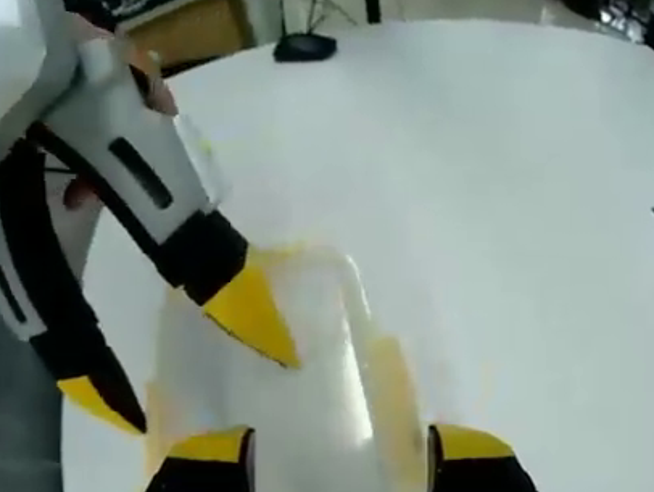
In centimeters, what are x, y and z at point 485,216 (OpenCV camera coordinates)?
(12.4, -2.4, 24.8)

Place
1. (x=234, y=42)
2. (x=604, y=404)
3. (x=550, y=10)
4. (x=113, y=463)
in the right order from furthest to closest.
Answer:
(x=550, y=10) > (x=234, y=42) > (x=113, y=463) > (x=604, y=404)

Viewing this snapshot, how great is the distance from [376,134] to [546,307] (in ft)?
0.732

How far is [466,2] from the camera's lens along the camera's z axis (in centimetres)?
244.1

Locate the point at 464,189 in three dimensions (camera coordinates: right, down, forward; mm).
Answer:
(115, -48, 267)

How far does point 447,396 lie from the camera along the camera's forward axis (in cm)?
18.0

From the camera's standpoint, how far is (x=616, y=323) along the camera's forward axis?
177mm

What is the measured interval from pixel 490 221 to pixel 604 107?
1.014 ft

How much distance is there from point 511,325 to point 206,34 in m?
1.912

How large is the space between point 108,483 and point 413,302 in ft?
0.883

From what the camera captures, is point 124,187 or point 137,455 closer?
point 124,187

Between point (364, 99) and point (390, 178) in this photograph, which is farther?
point (364, 99)

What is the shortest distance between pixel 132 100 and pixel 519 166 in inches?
11.94

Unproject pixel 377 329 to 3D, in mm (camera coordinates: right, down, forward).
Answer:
(32, 54, 212)

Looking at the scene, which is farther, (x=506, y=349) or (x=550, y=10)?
(x=550, y=10)

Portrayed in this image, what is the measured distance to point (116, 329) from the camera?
9.71 inches

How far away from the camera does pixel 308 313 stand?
0.227 metres

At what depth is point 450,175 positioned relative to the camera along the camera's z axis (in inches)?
10.97

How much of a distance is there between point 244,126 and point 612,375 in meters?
0.426

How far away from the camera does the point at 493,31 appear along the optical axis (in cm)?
47.0

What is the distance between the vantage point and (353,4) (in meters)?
0.829

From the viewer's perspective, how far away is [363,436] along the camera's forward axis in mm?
176

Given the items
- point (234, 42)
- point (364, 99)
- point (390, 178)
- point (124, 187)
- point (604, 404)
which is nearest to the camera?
point (124, 187)
